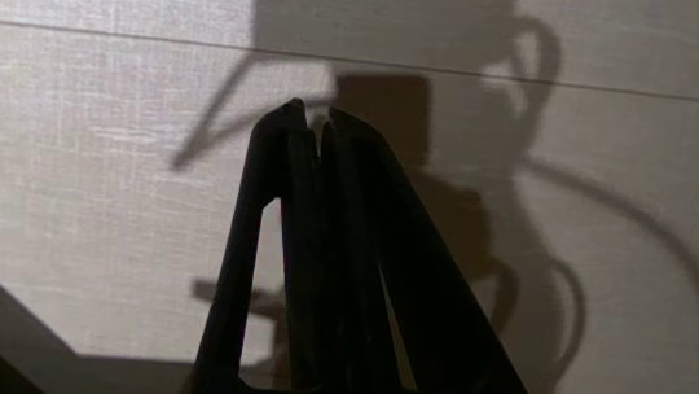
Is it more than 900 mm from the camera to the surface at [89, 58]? nope
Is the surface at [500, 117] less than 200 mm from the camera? nope
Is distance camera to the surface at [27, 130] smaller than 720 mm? yep
